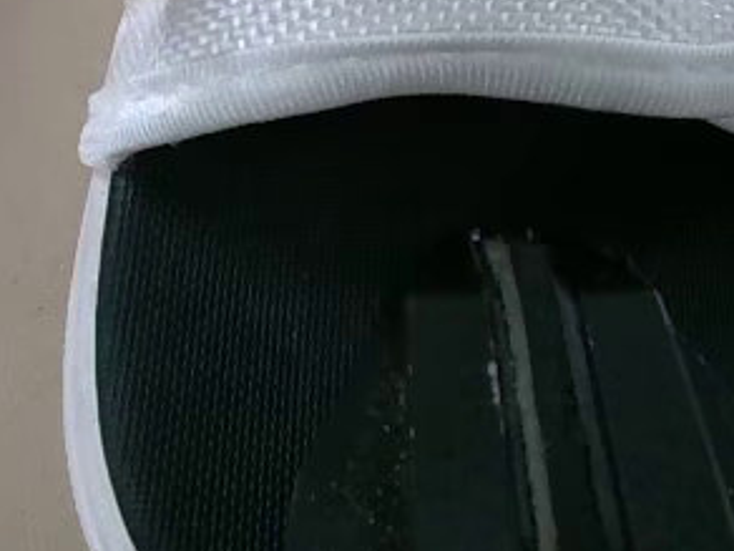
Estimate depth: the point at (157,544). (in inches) roughly 3.8 inches
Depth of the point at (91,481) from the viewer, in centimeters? roughly 10.1 centimeters
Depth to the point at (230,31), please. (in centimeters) roughly 8.7 centimeters
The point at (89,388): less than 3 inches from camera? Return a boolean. false
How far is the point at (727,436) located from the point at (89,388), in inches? roughly 2.4 inches
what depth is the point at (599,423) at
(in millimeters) roughly 63 millimeters
